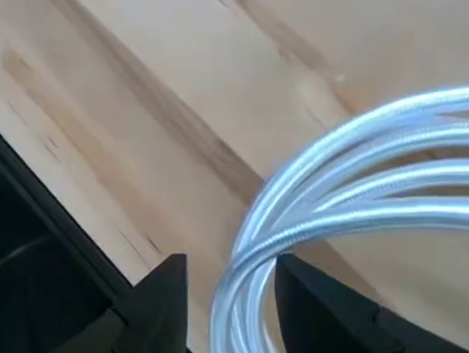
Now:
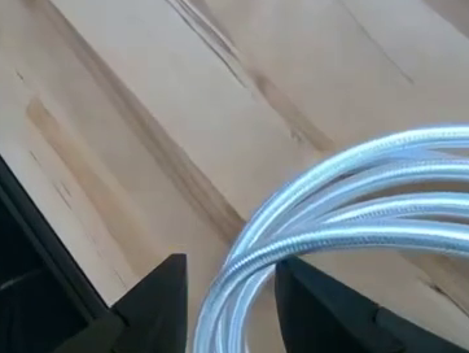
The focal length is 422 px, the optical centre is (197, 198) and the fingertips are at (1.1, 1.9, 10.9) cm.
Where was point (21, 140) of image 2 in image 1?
[1, 95]
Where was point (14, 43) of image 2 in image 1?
out of view
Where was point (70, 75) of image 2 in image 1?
[41, 17]
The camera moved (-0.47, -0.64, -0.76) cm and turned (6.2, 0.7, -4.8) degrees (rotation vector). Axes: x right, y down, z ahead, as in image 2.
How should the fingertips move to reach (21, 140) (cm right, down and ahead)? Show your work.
In image 1: (1, 95)
Lens distortion: small
With the camera's turn undone = (1, 95) rotated by (-6.2, -0.7, 4.8) degrees = (6, 126)
Disparity in x = 6 - 21 = -15 px
Pixels from centre = 6 - 197 = -191 px
Depth = (focal length × move right - pixels from centre × move ahead) / disparity = (422 × (-0.47) - (-191) × (-0.76)) / (-15) = (-198.34 - 145.16) / (-15) = -343.5 / (-15) = 22.9 cm
Right of the camera = (x - centre x) × depth / focal length = (21 - 197) × 22.9 / 422 = -9.6 cm
Down from the camera = (y - centre y) × depth / focal length = (140 - 198) × 22.9 / 422 = -3.1 cm
Offset = (right, down, depth) - fingertips = (-9.6, -3.1, 22.9) - (1.1, 1.9, 10.9) = (-10.7, -5.0, 12.0) cm
If I closed now, would that point be between the fingertips? no
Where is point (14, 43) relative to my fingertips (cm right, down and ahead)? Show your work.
In image 1: out of view, so can't triangulate
Estimated depth ≈ 21.6 cm
Right of the camera = (x - centre x) × depth / focal length = (14 - 197) × 21.6 / 422 = -9.4 cm
Down from the camera = (y - centre y) × depth / focal length = (43 - 198) × 21.6 / 422 = -7.9 cm
Offset = (right, down, depth) - fingertips = (-9.4, -7.9, 21.6) - (1.1, 1.9, 10.9) = (-10.5, -9.8, 10.7) cm
If I closed now, would that point be between the fingertips? no
